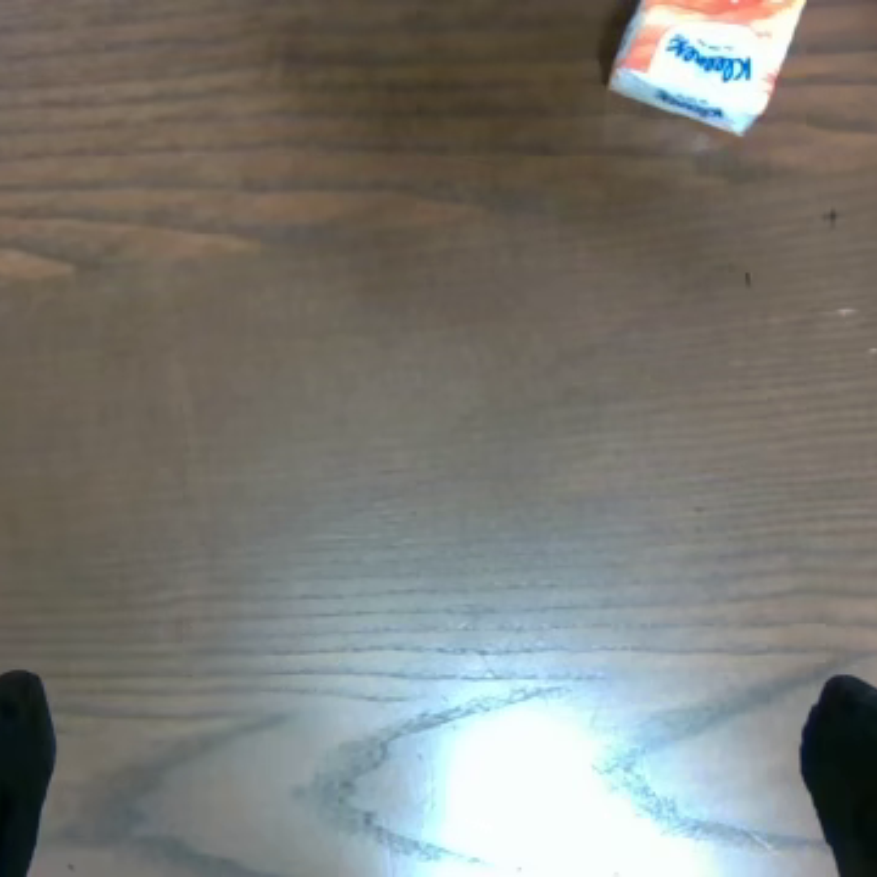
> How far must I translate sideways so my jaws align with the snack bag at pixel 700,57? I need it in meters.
Right by 0.094 meters.
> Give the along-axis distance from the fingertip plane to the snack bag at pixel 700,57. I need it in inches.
Approximately 8.9 inches.
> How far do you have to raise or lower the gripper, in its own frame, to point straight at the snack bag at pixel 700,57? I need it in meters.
Up by 0.072 meters.
